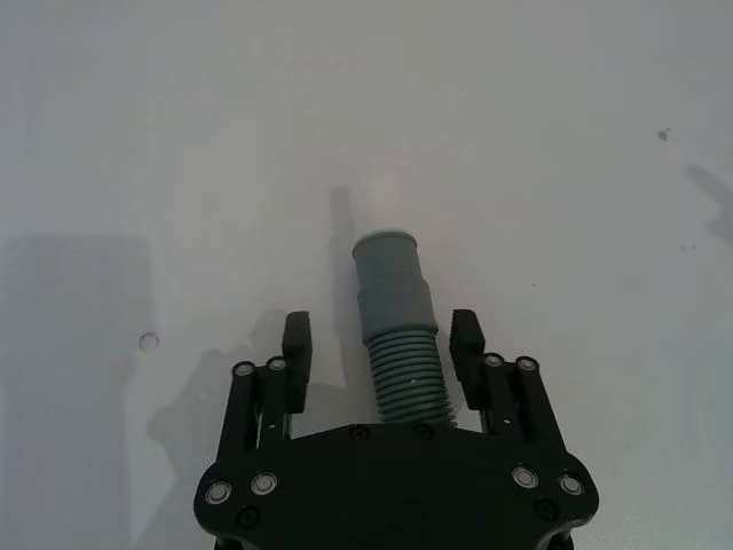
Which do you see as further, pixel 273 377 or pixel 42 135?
pixel 42 135

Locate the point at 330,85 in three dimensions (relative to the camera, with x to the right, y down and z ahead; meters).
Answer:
(-0.017, -0.090, 0.212)

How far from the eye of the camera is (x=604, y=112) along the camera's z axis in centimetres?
22.4

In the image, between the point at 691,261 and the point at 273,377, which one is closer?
the point at 273,377

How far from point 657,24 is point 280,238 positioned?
246 millimetres

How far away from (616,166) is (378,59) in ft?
0.414

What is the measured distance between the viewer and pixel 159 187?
18.9 cm

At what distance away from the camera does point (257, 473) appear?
10.3 centimetres

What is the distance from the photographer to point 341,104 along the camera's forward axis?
209mm

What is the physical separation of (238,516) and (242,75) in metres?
0.188

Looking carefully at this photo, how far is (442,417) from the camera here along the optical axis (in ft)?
0.495

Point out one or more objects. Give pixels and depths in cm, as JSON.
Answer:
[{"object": "dark ribbed pipe", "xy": [402, 372], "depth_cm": 15.4}]

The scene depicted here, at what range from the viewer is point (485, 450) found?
0.351ft

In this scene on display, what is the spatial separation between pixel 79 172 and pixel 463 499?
191 millimetres

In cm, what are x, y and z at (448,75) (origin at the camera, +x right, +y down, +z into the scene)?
(4.1, -9.9, 22.1)

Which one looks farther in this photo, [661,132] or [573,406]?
[661,132]

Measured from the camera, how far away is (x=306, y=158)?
0.655ft

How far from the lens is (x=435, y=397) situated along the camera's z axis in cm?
15.2
